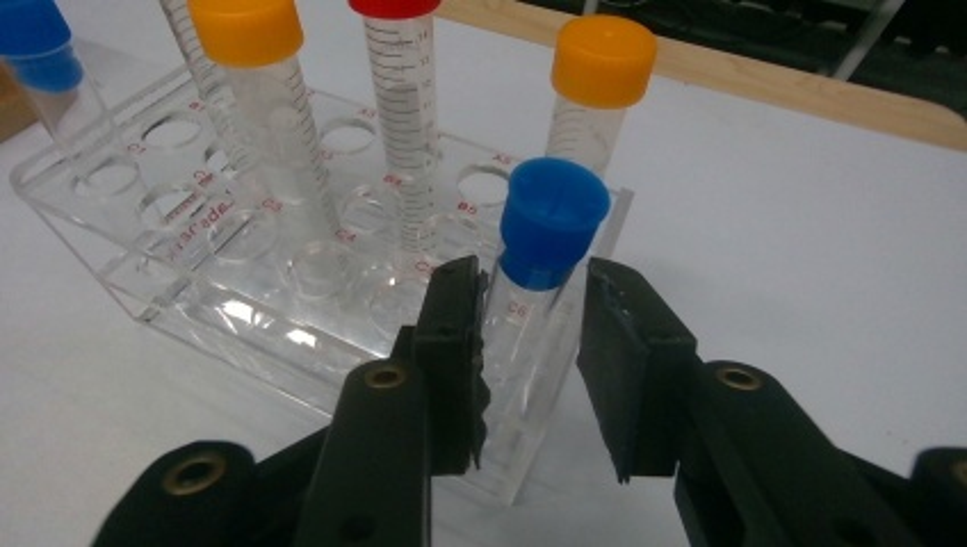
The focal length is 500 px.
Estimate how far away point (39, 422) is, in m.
0.163
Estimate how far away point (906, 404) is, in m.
0.188
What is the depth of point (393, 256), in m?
0.129
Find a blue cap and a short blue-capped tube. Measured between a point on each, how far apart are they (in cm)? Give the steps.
Blue cap: at (555, 210), depth ≈ 6.3 cm
Short blue-capped tube: at (35, 30), depth ≈ 10.5 cm
Offset in the image plane ≈ 11.3 cm
Depth offset = 10.5 − 6.3 = 4.2 cm
Straight-line distance = √(offset in the image plane² + depth offset²) = √(11.3² + 4.2²) = 12.1 cm
